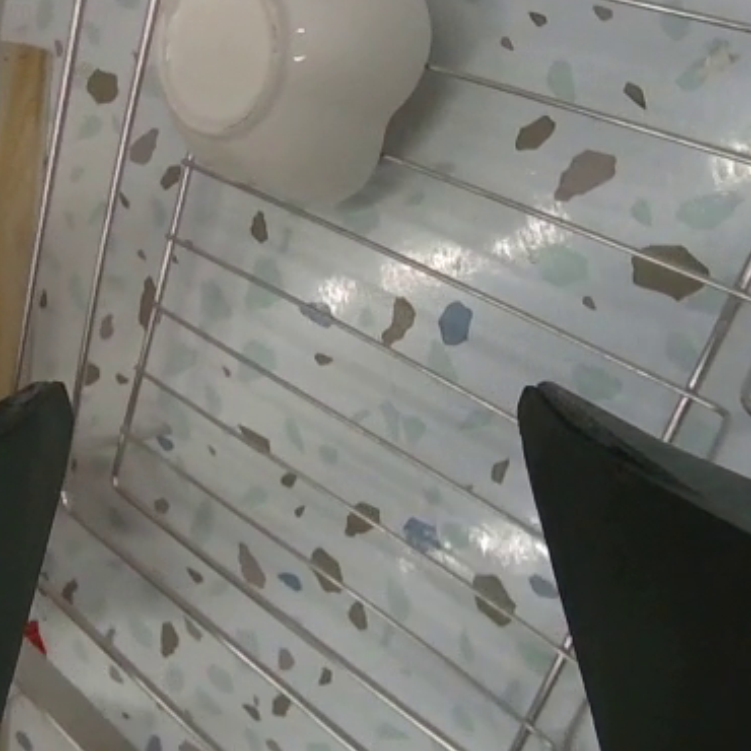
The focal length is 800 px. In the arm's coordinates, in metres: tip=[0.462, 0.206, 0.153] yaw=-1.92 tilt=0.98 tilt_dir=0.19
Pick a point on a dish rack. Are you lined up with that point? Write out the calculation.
Dish rack: pixel (297, 589)
Spot straight below the gripper: (554, 334)
Offset right in the image ≈ -0.107 m
Offset up in the image ≈ -0.116 m
Image right, in the arm's axes = (cos(yaw), sin(yaw)) = (cos(-1.92), sin(-1.92)) = (-0.342, -0.940)
Image up, in the arm's axes = (-sin(yaw), cos(yaw)) = (0.940, -0.342)
Move = offset right · image right + offset up · image up = -0.107 · (-0.342, -0.940) + (-0.116) · (0.940, -0.342) = (-0.072, 0.140) m
New position = tip + move = (0.462, 0.206) + (-0.072, 0.140) = (0.390, 0.346) m
Distance to move = √((-0.072)² + 0.140²) = 0.157 m
Lined up (within 0.02 m)? 0.157 ≥ 0.02, so no
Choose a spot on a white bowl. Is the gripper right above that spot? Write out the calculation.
White bowl: pixel (293, 33)
Spot straight below the gripper: (554, 334)
Offset right in the image ≈ -0.051 m
Offset up in the image ≈ 0.089 m
Image right, in the arm's axes = (cos(yaw), sin(yaw)) = (cos(-1.92), sin(-1.92)) = (-0.342, -0.940)
Image up, in the arm's axes = (-sin(yaw), cos(yaw)) = (0.940, -0.342)
Move = offset right · image right + offset up · image up = -0.051 · (-0.342, -0.940) + 0.089 · (0.940, -0.342) = (0.101, 0.018) m
New position = tip + move = (0.462, 0.206) + (0.101, 0.018) = (0.563, 0.224) m
Distance to move = √(0.101² + 0.018²) = 0.103 m
Lined up (within 0.02 m)? 0.103 ≥ 0.02, so no
